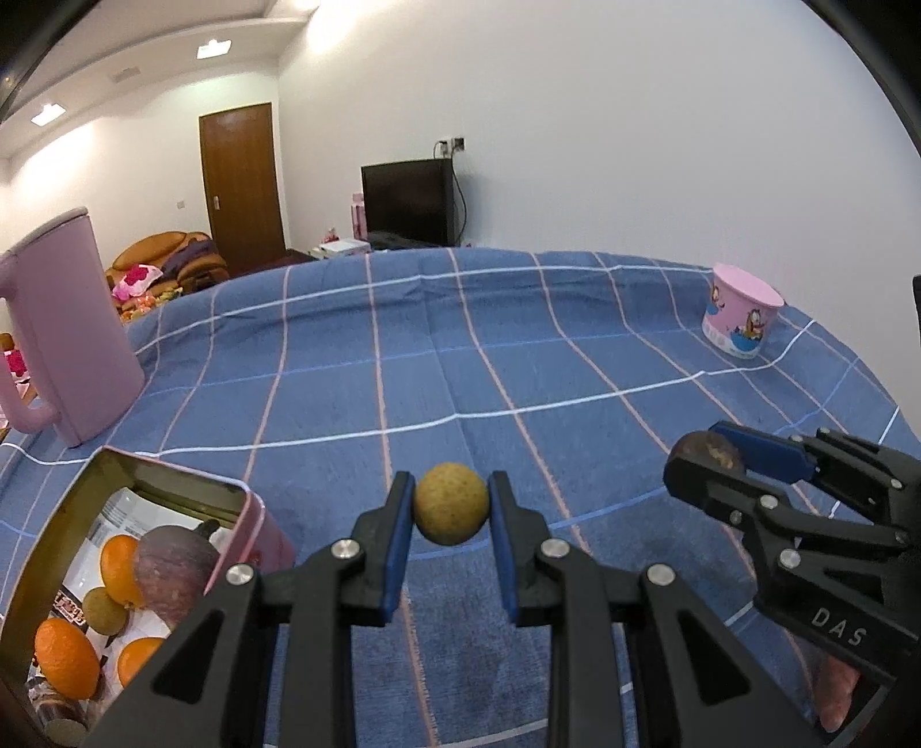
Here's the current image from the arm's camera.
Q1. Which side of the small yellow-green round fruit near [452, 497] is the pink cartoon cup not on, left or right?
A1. Left

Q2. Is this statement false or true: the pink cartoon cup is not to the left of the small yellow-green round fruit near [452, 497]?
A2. True

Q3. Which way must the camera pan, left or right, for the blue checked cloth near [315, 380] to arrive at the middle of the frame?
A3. Left

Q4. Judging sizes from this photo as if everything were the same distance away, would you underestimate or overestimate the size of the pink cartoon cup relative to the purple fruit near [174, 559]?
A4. Underestimate

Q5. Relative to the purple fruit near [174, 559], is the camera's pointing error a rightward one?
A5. Yes

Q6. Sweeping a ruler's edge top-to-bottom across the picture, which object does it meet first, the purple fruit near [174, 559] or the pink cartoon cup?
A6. The pink cartoon cup

